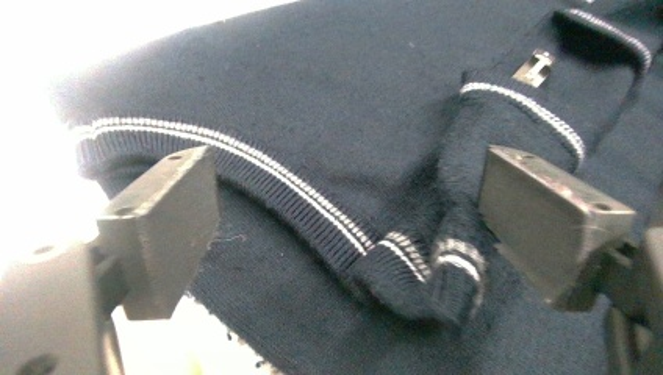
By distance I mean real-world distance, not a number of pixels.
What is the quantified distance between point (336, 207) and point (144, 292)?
0.090 m

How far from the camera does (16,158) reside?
14.6 centimetres

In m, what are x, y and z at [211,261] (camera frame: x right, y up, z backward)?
(-0.047, -0.029, -0.133)

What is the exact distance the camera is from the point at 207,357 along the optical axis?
11.3 centimetres

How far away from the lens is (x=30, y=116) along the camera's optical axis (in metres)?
0.161

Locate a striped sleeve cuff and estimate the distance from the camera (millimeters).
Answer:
[415, 271], 113 millimeters

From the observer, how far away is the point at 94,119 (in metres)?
0.155

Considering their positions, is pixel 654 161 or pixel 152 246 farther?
pixel 654 161

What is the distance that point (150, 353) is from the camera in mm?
111

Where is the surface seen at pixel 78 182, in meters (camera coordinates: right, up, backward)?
(-0.106, 0.002, -0.142)

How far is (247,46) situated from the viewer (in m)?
0.220

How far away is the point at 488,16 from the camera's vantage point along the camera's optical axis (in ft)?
0.971

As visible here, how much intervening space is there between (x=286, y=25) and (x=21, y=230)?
195 millimetres

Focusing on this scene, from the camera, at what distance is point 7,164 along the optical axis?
14.3 centimetres

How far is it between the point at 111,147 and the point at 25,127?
0.053m

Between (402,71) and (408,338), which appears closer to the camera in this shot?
(408,338)

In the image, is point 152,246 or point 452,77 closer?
point 152,246
